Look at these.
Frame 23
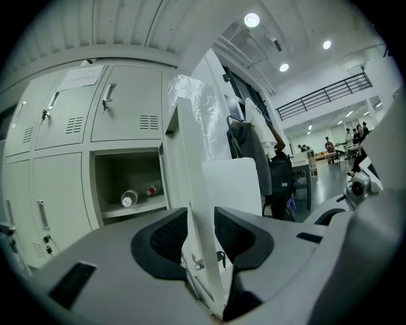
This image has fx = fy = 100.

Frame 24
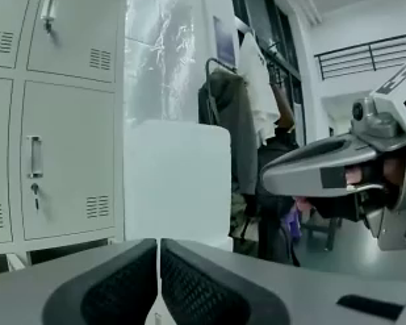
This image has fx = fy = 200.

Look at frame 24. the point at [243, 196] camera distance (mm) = 1245
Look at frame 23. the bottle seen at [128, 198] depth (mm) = 271
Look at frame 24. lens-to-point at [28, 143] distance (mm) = 380
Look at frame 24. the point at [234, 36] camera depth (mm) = 1966
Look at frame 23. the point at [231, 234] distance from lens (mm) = 68
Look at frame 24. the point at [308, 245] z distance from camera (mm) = 1873
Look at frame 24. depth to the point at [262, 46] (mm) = 3154
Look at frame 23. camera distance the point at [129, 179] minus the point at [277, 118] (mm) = -3665
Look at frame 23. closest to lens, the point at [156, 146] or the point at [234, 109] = point at [156, 146]
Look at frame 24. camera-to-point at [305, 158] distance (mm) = 190
